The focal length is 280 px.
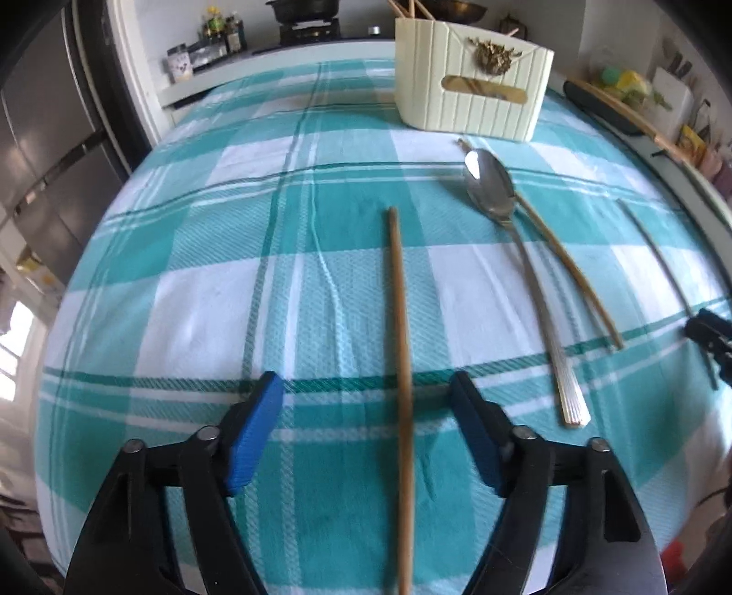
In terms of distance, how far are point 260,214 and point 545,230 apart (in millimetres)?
205

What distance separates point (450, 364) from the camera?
0.413ft

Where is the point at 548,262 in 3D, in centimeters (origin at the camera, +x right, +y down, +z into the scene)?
(12.2, -2.7, 15.6)

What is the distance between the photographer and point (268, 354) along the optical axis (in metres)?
0.130

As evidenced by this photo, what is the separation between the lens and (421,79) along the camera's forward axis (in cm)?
20.7

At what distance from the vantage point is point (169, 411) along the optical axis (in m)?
0.113

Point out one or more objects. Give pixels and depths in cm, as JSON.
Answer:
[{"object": "wooden chopstick", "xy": [403, 347], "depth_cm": 13.0}, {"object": "cream utensil holder", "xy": [471, 92], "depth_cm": 21.0}, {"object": "metal spoon", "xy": [489, 187], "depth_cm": 17.9}]

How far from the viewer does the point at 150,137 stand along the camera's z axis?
47.5cm

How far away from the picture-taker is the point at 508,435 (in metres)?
0.070

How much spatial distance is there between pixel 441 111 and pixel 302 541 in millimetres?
347

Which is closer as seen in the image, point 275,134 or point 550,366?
point 550,366

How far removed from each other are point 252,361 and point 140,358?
0.080 metres

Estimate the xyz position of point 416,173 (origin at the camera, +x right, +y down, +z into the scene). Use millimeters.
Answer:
(42, -104, 208)

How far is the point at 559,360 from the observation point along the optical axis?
122mm

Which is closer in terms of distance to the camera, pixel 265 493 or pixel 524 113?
pixel 265 493

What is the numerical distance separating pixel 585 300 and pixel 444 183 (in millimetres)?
134

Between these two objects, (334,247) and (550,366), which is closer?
(550,366)

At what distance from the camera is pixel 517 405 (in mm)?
112
